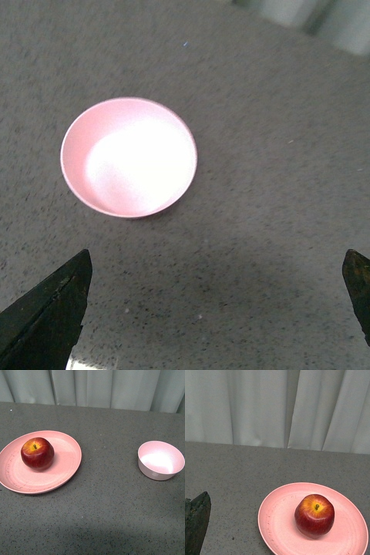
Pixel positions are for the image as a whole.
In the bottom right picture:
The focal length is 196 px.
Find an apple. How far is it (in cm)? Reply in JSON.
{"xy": [315, 516], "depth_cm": 36.7}
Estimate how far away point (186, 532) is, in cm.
7.5
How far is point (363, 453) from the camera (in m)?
0.721
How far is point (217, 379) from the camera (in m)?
0.608
